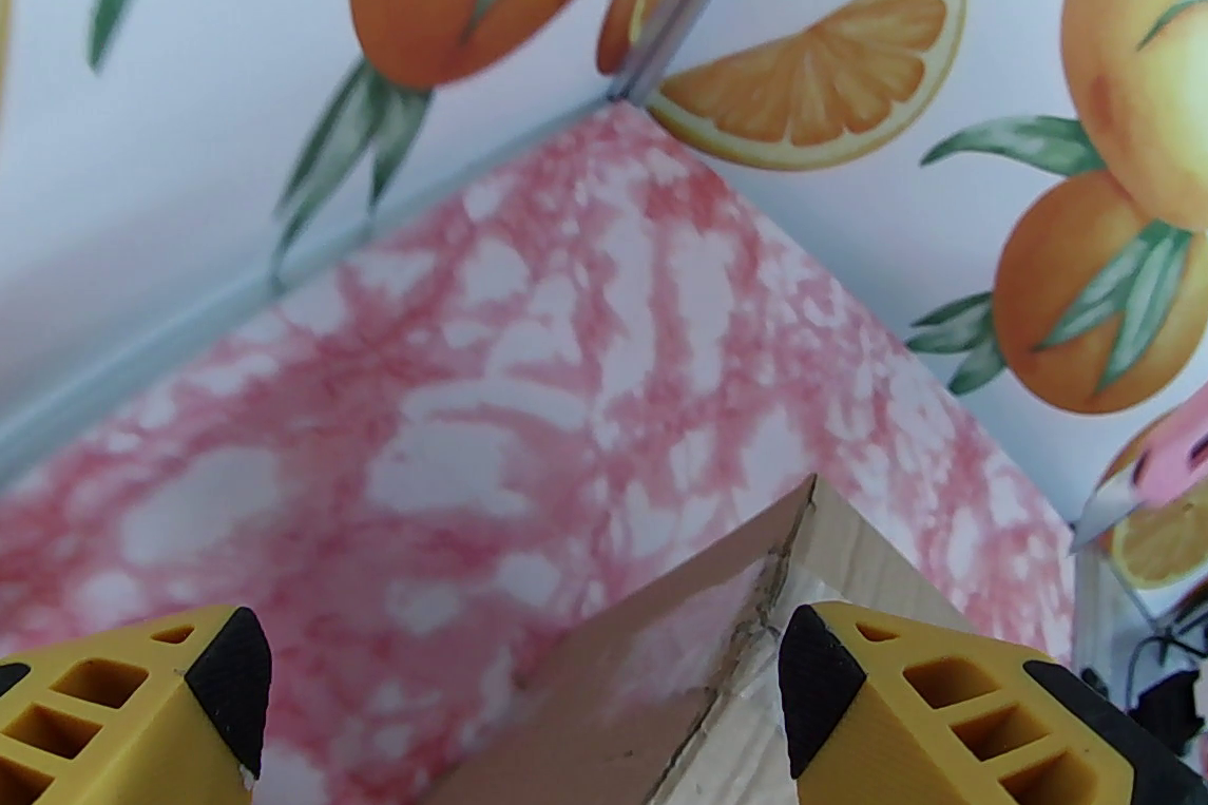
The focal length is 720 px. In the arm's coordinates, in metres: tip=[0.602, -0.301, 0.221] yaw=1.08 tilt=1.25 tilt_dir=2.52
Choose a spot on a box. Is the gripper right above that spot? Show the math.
Box: pixel (650, 724)
Where the gripper would land: (307, 748)
Gap right in the image ≈ 0.064 m
Gap up in the image ≈ -0.005 m (measured parallel to the ground, though from here the point appears above the landing spot)
Image right, in the arm's axes = (cos(yaw), sin(yaw)) = (cos(1.08), sin(1.08)) = (0.471, 0.882)
Image up, in the arm's axes = (-sin(yaw), cos(yaw)) = (-0.882, 0.471)
Move = gap right * image right + gap up * image up = 0.064 * (0.471, 0.882) + (-0.005) * (-0.882, 0.471) = (0.035, 0.054) m
Goal = tip + move = (0.602, -0.301) + (0.035, 0.054) = (0.637, -0.247) m
Length of the move = sqrt(0.035^2 + 0.054^2) = 0.064 m
Lined up (within 0.02 m)? 0.064 >= 0.02, so no
